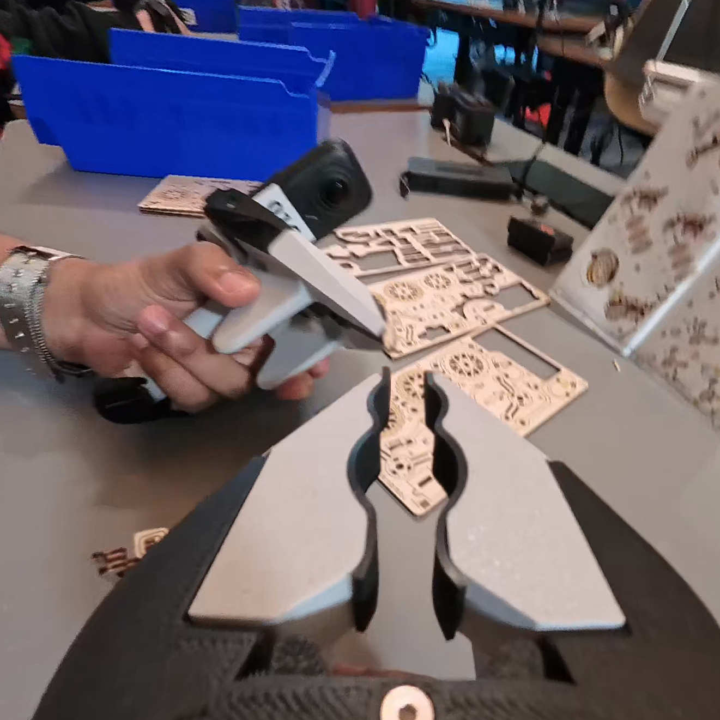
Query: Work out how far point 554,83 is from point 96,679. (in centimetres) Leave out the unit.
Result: 260.4
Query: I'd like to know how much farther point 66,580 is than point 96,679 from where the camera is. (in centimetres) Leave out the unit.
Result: 13.7
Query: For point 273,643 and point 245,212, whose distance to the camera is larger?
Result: point 245,212
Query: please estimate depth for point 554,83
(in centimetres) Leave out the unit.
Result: 210.3
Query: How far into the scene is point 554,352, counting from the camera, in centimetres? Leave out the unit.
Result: 32.0
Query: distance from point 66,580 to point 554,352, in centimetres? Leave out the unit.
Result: 31.7
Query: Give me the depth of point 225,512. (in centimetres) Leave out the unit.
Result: 8.2
